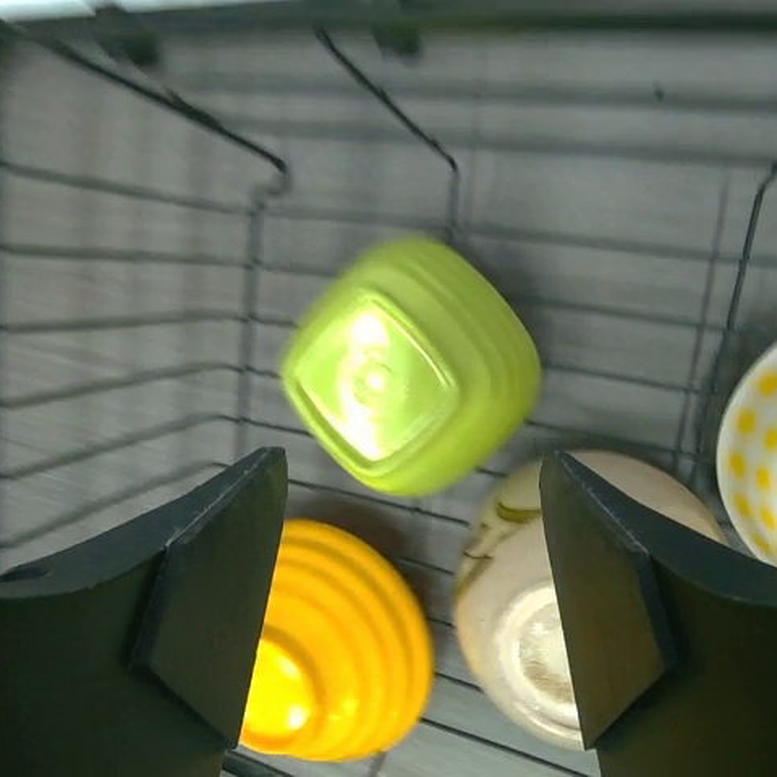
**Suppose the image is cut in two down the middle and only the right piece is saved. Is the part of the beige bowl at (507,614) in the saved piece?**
Yes

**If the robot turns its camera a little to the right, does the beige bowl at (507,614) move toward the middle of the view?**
Yes

